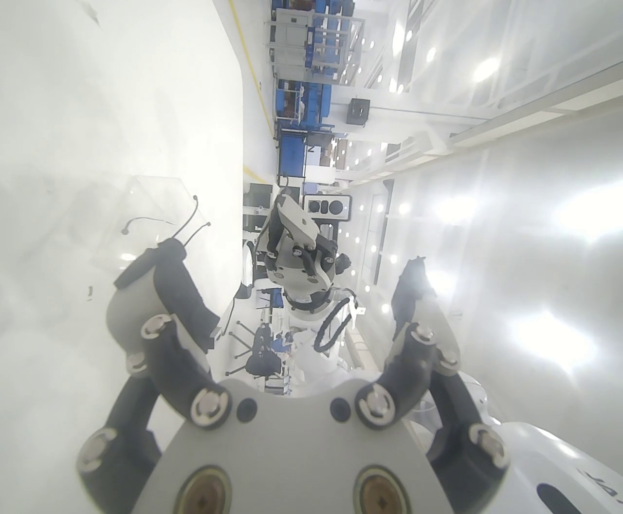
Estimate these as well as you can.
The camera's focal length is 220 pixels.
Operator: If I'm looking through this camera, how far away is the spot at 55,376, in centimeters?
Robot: 15.1 cm.
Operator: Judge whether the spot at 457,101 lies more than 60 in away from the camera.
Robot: Yes.
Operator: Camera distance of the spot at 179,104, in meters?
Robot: 0.285 m.
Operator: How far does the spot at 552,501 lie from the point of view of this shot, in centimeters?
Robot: 24.5 cm.
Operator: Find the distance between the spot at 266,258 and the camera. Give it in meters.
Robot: 0.202 m.
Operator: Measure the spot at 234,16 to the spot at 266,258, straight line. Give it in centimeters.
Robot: 312.5 cm.
